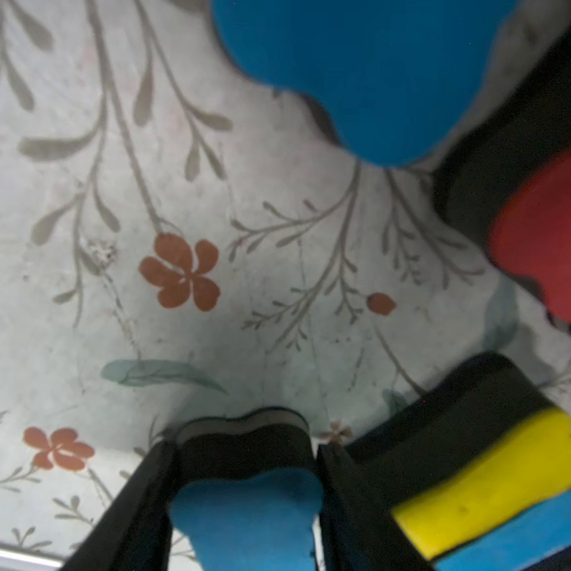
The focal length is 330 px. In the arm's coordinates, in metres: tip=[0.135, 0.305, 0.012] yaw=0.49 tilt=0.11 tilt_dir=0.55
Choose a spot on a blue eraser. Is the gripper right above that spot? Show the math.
Blue eraser: pixel (245, 513)
Where the gripper would land: (252, 459)
Gap right in the image ≈ -0.004 m
Gap up in the image ≈ 0.000 m
Image right, in the arm's axes = (cos(yaw), sin(yaw)) = (cos(0.49), sin(0.49)) = (0.882, 0.471)
Image up, in the arm's axes = (-sin(yaw), cos(yaw)) = (-0.471, 0.882)
Move = gap right × image right + gap up × image up = -0.004 × (0.882, 0.471) + 0.000 × (-0.471, 0.882) = (-0.004, -0.002) m
Target = tip + move = (0.135, 0.305) + (-0.004, -0.002) = (0.131, 0.303) m
Distance to move = √((-0.004)² + (-0.002)²) = 0.004 m
Lined up (within 0.02 m)? 0.004 < 0.02, so yes
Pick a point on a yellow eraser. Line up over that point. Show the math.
Yellow eraser: pixel (491, 481)
Where the gripper would land: (252, 459)
Gap right in the image ≈ 0.060 m
Gap up in the image ≈ 0.004 m
Image right, in the arm's axes = (cos(yaw), sin(yaw)) = (cos(0.49), sin(0.49)) = (0.882, 0.471)
Image up, in the arm's axes = (-sin(yaw), cos(yaw)) = (-0.471, 0.882)
Move = gap right × image right + gap up × image up = 0.060 × (0.882, 0.471) + 0.004 × (-0.471, 0.882) = (0.051, 0.032) m
Target = tip + move = (0.135, 0.305) + (0.051, 0.032) = (0.186, 0.337) m
Distance to move = √(0.051² + 0.032²) = 0.060 m
Already lined up (within 0.02 m)? 0.060 ≥ 0.02, so no
